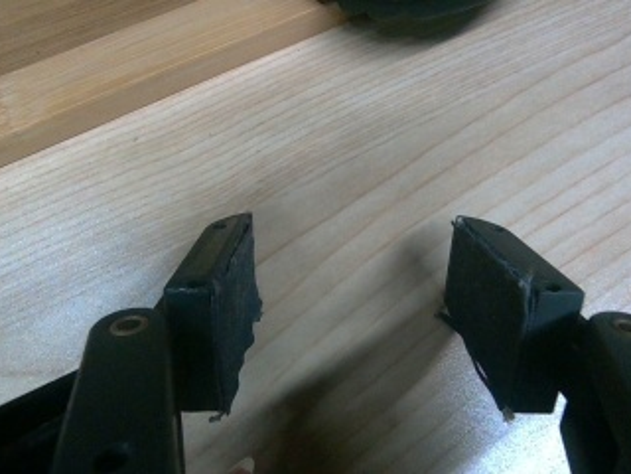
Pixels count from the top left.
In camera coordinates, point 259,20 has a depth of 0.126 m.
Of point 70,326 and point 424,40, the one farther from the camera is point 424,40.
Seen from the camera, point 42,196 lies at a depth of 0.115 m.
